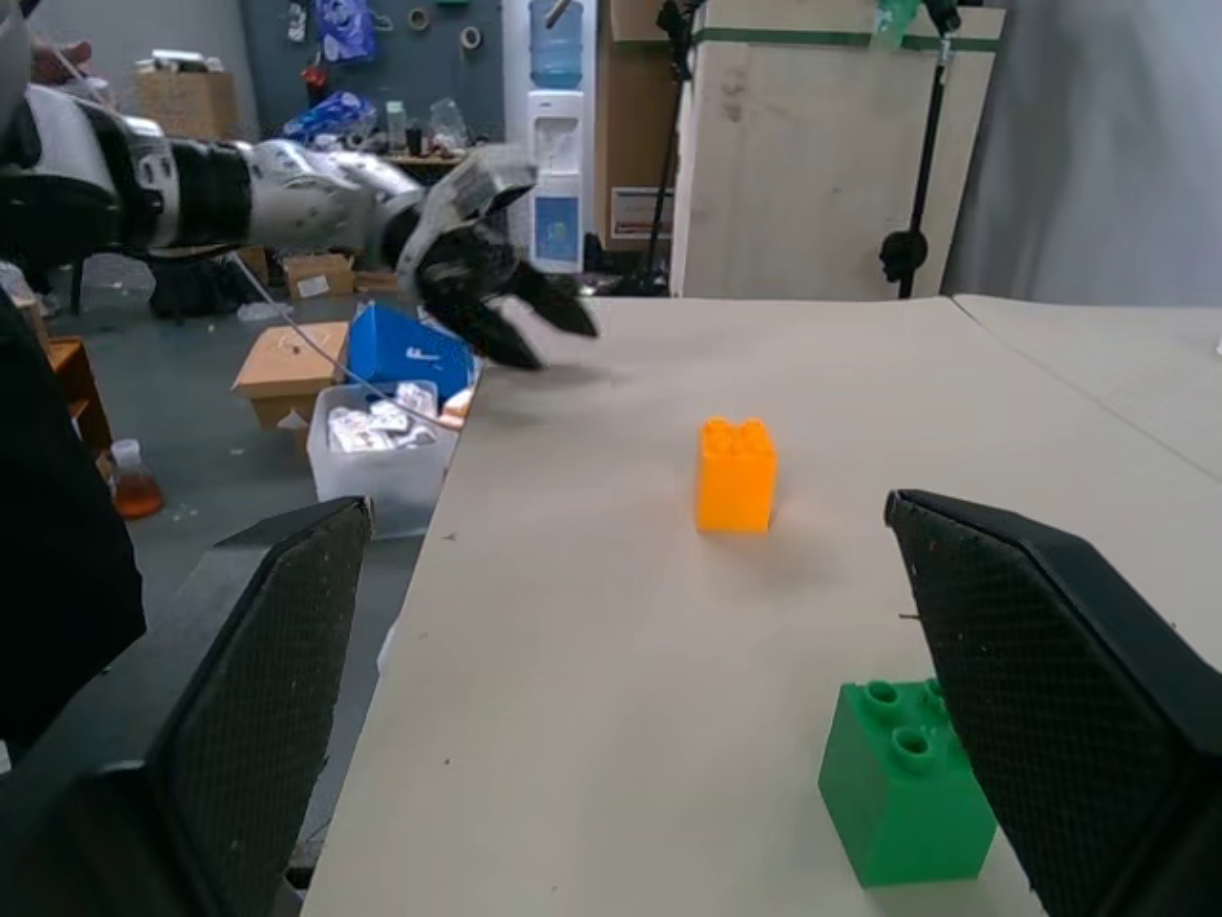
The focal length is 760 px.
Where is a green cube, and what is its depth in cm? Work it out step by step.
Pixel: (905, 780)
Endpoints: (856, 684), (939, 881)
Size in the image = √((939 − 856)² + (881 − 684)²) = 214 px
Real size ≈ 5.1 cm
Distance from the camera = focal length × real size ÷ size in the image = 760 × 5.1 ÷ 214 = 18.1 cm
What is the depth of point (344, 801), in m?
0.207
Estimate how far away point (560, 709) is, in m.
0.237
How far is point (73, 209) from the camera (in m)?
0.336
